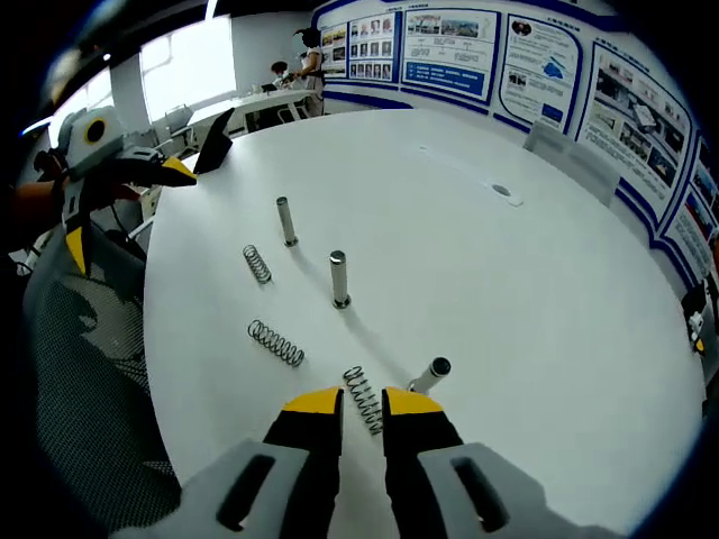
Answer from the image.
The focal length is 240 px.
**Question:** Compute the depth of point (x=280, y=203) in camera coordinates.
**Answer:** The distance from the camera to point (x=280, y=203) is 21.6 centimetres.

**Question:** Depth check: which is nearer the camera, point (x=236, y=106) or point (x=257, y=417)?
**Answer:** Point (x=236, y=106) and point (x=257, y=417) differ in depth, and the closer of them is point (x=257, y=417).

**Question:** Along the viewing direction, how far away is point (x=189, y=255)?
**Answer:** By my estimate, point (x=189, y=255) is 24.8 centimetres from the camera.

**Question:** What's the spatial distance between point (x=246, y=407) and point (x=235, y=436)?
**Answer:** The straight-line distance between point (x=246, y=407) and point (x=235, y=436) is 2.7 centimetres.

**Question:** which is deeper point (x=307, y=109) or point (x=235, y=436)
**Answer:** Of point (x=307, y=109) and point (x=235, y=436), the one sitting further away is point (x=307, y=109).

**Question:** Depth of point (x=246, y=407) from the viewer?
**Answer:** By my estimate, point (x=246, y=407) is 14.5 centimetres from the camera.

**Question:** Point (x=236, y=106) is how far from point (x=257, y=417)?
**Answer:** Taking depth into account, point (x=257, y=417) and point (x=236, y=106) are 234.1 centimetres apart.

